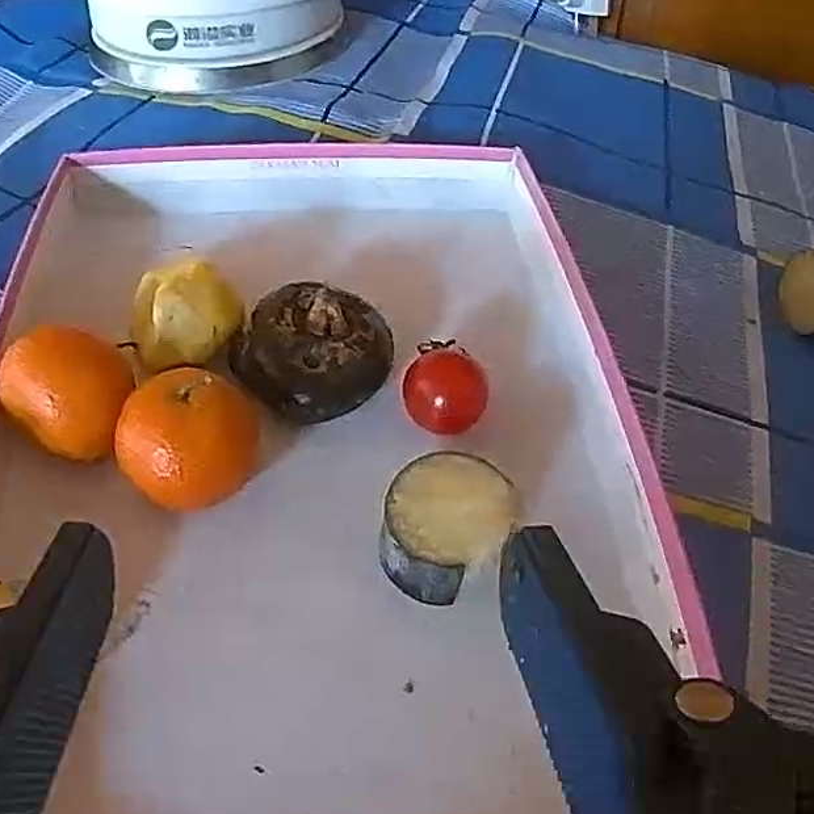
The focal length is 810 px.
1. quick one: does the yellow fruit at (189,314) move right or left to get to the small red tomato at (444,385)?
right
2. Is the small red tomato at (444,385) thinner than 6.2cm in width? Answer yes or no.
yes
